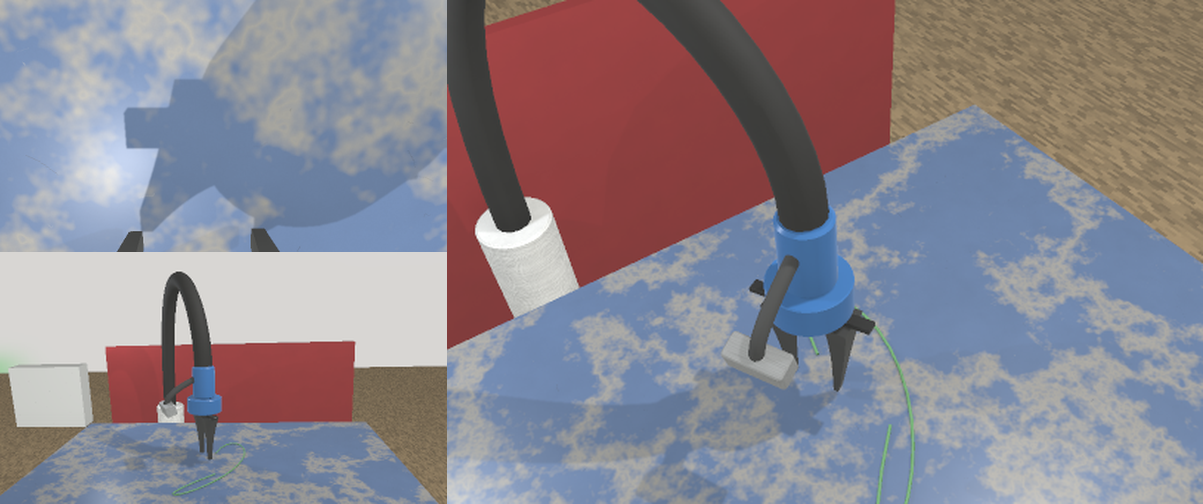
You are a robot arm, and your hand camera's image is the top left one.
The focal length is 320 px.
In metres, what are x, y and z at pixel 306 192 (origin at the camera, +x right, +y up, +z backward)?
(0.035, -0.028, -0.139)

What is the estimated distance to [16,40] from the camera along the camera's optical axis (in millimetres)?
116

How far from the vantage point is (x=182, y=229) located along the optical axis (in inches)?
5.53

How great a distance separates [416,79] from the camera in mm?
130

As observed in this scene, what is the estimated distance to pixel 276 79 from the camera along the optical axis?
0.413 feet

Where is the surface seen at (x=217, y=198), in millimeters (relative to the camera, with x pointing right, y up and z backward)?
(-3, -31, -138)

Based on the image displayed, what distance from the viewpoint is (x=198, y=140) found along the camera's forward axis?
0.13 m

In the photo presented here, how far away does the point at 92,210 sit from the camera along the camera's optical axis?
13.5cm

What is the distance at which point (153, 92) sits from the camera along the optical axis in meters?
0.12

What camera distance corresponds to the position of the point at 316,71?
4.97 inches

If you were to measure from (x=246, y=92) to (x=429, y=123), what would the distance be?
2.91 inches

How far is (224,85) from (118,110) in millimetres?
43

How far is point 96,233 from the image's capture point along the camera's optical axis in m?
0.14

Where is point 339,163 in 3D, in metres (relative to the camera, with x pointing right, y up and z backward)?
(0.048, -0.016, -0.137)
